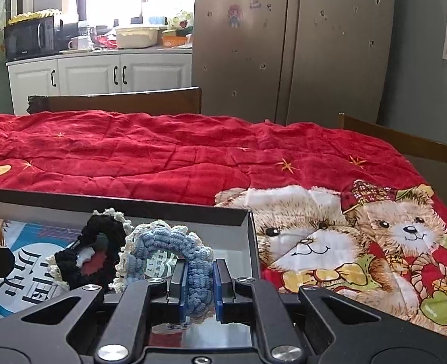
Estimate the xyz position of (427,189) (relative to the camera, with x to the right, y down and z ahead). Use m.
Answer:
(0.280, 0.006, 0.335)

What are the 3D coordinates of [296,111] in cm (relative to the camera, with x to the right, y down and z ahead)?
(33.4, -32.2, 130.4)

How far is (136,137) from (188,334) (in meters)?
0.33

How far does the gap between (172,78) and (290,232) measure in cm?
152.0

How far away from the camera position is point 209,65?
1231 mm

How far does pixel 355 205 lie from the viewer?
0.31 m

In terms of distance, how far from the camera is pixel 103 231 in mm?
198

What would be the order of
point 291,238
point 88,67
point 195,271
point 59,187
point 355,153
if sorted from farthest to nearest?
point 88,67 > point 355,153 > point 59,187 > point 291,238 > point 195,271

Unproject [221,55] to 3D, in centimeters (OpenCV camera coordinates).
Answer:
(0.0, -55.0, 120.9)

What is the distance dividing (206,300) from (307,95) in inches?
50.68

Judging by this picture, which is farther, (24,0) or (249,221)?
(24,0)

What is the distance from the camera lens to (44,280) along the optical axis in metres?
0.18

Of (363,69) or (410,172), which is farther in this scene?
(363,69)

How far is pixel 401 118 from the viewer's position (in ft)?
3.81

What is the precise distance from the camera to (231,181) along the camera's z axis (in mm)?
336

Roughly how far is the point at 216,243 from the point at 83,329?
17.1 cm

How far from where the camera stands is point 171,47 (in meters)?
1.61

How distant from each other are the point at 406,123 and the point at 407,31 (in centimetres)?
44.3

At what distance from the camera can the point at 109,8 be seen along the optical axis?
5.937 ft

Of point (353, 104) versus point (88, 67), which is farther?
point (88, 67)

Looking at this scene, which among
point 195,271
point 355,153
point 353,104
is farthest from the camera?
point 353,104

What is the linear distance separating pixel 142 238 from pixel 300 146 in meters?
0.35

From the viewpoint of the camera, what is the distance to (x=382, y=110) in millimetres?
1333
